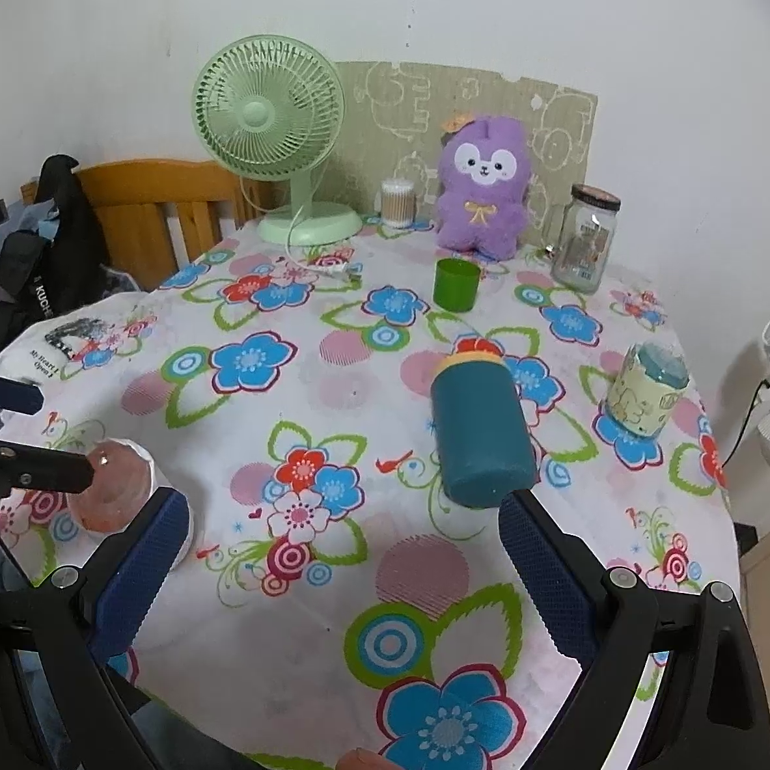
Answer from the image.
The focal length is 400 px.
Looking at the picture, what's the actual width of the green cup at pixel (455, 284)? 2 inches
Distance of the green cup at pixel (455, 284) relative to the purple plush toy at pixel (484, 164)? 9 inches
Which is closer to the camera if you compare the green fan at pixel (267, 97) and the purple plush toy at pixel (484, 164)? The green fan
